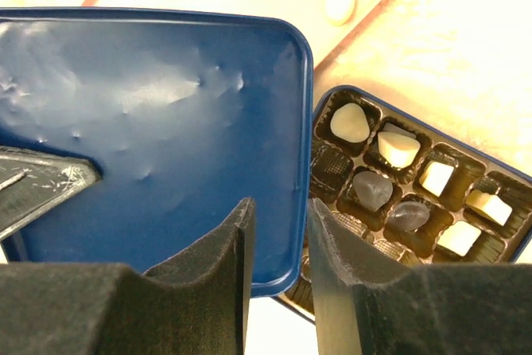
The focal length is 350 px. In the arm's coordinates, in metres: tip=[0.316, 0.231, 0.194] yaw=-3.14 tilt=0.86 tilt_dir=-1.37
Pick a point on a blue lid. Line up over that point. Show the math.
Blue lid: at (165, 94)
Going straight down, the gripper lands at: (305, 188)
Gap right in the image: about -0.072 m
Gap up in the image: about 0.054 m
Image right, in the arm's axes = (cos(yaw), sin(yaw)) = (cos(-3.14), sin(-3.14)) = (-1.000, -0.002)
Image up, in the arm's axes = (-sin(yaw), cos(yaw)) = (0.002, -1.000)
Move = gap right * image right + gap up * image up = -0.072 * (-1.000, -0.002) + 0.054 * (0.002, -1.000) = (0.072, -0.054) m
Target = tip + move = (0.316, 0.231) + (0.072, -0.054) = (0.388, 0.177) m
Distance to move = sqrt(0.072^2 + (-0.054)^2) = 0.090 m
Lined up before moving (within 0.02 m)? 0.090 >= 0.02, so no
